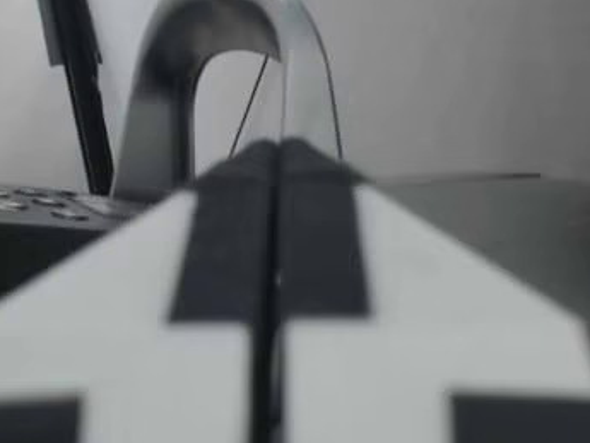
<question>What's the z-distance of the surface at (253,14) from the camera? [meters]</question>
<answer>0.285</answer>
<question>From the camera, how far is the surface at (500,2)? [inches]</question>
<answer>18.2</answer>
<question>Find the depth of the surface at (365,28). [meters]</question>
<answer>0.542</answer>
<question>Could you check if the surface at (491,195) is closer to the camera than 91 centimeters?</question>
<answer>yep</answer>
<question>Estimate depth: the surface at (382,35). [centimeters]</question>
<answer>53.4</answer>
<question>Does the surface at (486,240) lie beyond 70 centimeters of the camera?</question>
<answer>nope</answer>
